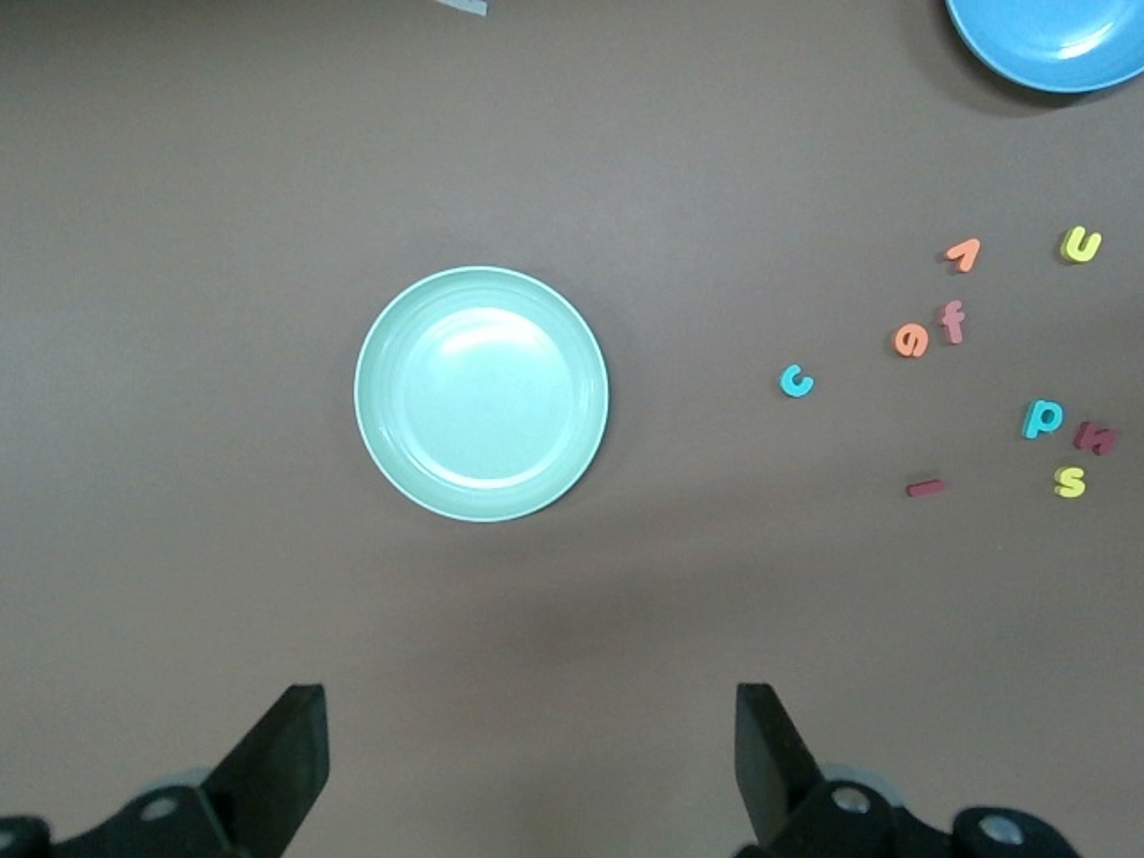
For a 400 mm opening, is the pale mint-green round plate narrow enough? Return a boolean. true
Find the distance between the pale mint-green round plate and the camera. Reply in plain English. Maybe 552 mm.
